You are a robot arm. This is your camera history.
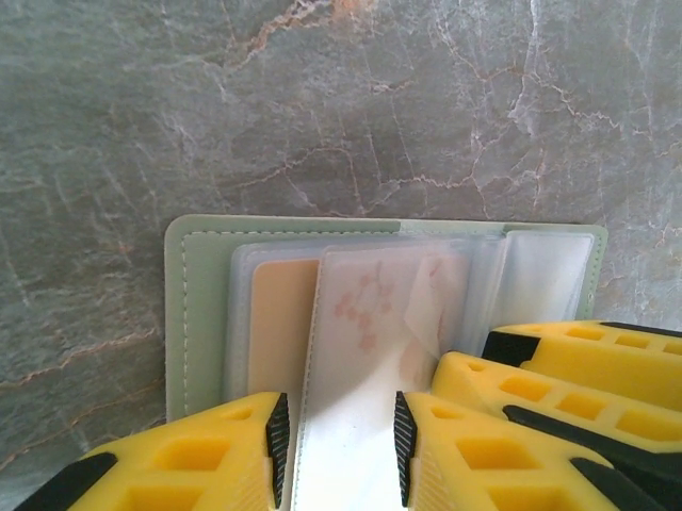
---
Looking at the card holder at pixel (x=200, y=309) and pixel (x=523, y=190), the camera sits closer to the card holder at pixel (x=200, y=309).
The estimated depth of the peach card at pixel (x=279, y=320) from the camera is 95mm.
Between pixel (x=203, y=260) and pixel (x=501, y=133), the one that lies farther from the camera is pixel (x=501, y=133).
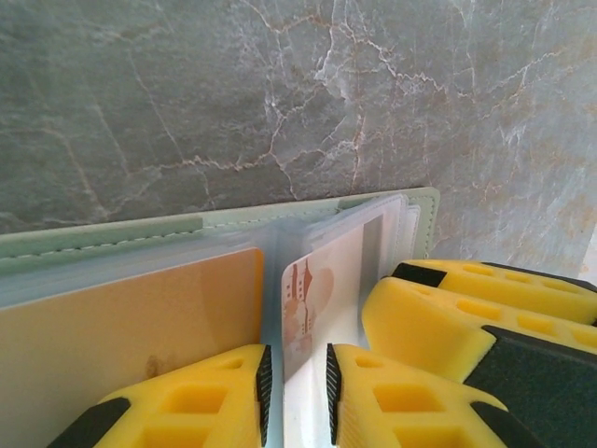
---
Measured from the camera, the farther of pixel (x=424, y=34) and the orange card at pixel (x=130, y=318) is pixel (x=424, y=34).
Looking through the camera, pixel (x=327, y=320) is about 108mm away.
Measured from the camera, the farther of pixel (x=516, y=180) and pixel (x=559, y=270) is pixel (x=559, y=270).
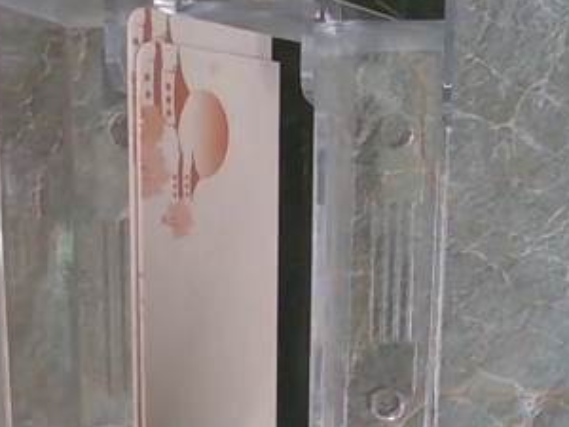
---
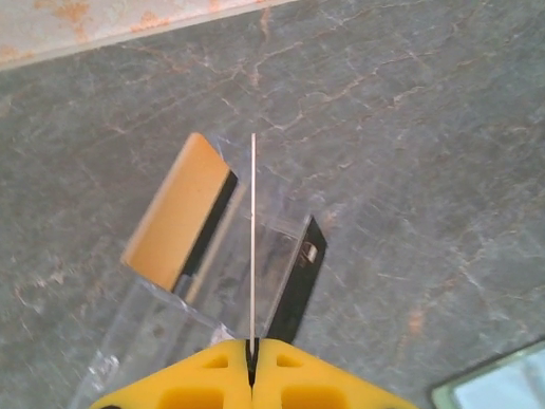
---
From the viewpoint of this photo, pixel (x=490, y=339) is 323mm away.
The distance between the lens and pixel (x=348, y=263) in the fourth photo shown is 336mm.
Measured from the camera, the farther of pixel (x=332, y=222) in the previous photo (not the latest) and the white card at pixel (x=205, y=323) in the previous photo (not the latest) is pixel (x=332, y=222) in the previous photo (not the latest).
